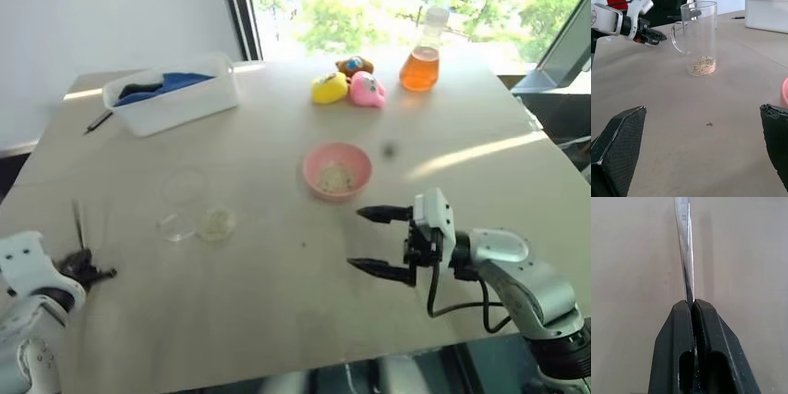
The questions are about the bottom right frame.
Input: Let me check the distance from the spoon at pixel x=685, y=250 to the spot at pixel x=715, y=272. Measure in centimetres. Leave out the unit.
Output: 2.6
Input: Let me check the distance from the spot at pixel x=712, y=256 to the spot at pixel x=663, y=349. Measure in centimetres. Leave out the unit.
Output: 7.8
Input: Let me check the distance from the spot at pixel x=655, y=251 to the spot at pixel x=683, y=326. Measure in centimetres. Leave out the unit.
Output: 6.7
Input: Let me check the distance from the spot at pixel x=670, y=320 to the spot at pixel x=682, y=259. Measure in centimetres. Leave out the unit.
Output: 4.9
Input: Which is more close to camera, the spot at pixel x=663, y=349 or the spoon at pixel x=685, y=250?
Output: spot at pixel x=663, y=349
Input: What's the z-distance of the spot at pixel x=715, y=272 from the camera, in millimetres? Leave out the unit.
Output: 115
